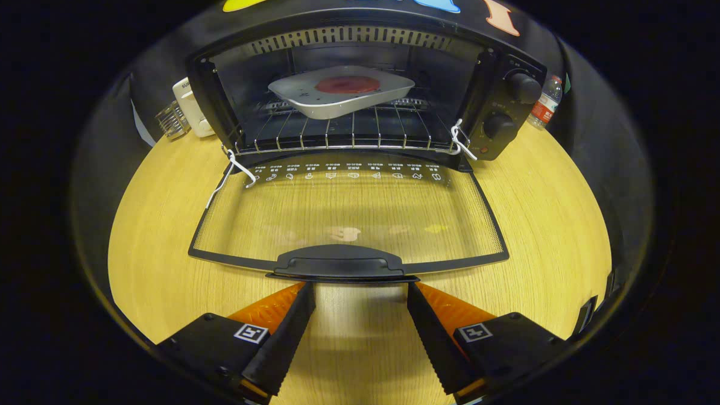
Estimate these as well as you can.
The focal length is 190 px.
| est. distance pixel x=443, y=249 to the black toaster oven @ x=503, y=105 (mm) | 178 |
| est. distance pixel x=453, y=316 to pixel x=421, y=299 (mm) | 30 |
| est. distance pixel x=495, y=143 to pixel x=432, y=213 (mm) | 125 |
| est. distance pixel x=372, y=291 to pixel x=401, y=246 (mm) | 53 |
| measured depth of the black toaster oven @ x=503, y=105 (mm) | 126 |
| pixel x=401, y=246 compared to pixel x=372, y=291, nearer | pixel x=372, y=291 |
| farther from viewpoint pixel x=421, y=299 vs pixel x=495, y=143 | pixel x=495, y=143 |
